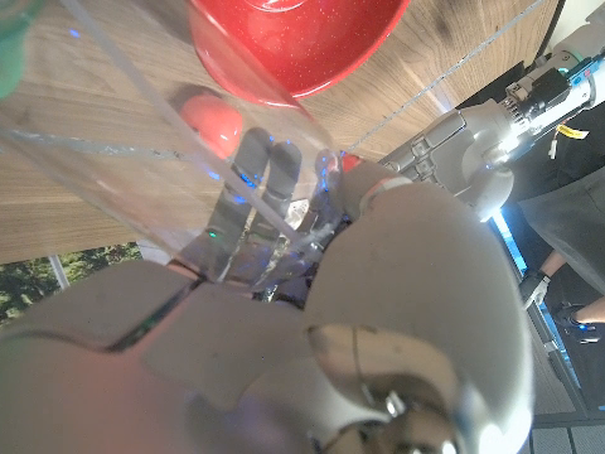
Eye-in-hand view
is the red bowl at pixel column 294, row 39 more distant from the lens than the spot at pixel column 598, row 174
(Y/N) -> N
